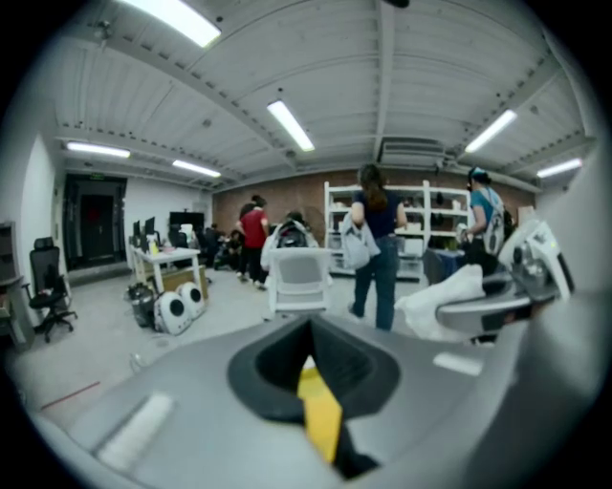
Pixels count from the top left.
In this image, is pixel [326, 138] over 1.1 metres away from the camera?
yep
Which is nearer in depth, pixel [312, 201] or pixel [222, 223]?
pixel [312, 201]
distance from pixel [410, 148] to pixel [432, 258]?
2.32 metres
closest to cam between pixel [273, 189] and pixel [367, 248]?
pixel [367, 248]
